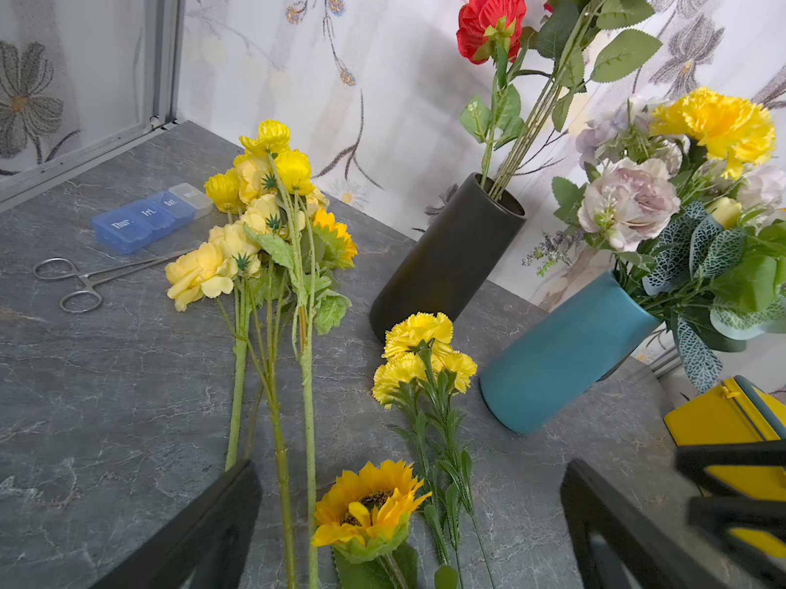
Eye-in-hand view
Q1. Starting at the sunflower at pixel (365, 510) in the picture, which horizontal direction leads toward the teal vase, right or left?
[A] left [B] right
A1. B

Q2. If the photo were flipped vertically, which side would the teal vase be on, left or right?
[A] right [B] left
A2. A

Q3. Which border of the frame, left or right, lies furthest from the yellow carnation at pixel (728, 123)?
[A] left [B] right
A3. A

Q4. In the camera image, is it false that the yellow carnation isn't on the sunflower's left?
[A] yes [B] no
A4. B

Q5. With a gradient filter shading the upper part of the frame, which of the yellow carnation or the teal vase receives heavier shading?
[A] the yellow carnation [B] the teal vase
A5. A

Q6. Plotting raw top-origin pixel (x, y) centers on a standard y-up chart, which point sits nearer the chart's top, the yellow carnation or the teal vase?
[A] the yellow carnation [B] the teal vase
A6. B

